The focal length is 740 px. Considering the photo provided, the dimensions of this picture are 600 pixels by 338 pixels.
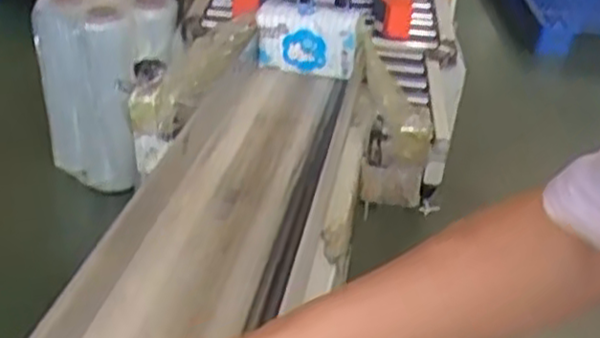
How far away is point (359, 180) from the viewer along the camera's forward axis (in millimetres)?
826

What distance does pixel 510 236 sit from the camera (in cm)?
39.7

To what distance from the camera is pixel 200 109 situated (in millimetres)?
826

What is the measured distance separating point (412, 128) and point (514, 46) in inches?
79.46

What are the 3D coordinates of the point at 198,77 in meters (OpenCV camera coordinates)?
(-0.119, -0.108, 0.876)

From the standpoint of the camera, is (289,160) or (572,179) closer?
(572,179)

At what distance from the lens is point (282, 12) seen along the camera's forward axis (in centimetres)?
96.0

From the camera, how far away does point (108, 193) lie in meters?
2.296

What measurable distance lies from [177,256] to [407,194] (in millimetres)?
300

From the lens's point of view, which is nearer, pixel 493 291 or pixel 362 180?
pixel 493 291

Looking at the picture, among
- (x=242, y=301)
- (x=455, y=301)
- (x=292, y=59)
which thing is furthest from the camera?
(x=292, y=59)

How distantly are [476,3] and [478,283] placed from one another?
2.370 meters

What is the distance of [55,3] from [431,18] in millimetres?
927

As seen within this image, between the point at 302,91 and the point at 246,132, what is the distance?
0.147 metres

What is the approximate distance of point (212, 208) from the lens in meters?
0.743

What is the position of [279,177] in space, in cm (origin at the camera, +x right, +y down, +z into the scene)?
(-2.1, 0.9, 78.4)

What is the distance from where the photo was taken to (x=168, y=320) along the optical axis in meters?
0.596

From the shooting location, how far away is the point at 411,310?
1.228 feet

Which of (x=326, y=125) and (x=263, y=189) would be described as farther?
(x=326, y=125)

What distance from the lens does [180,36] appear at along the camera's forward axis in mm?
1874

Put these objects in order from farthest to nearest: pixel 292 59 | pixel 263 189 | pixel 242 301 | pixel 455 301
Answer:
1. pixel 292 59
2. pixel 263 189
3. pixel 242 301
4. pixel 455 301

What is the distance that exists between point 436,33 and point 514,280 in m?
1.450

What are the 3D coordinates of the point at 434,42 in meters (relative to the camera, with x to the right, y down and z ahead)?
(0.318, -0.298, 1.743)
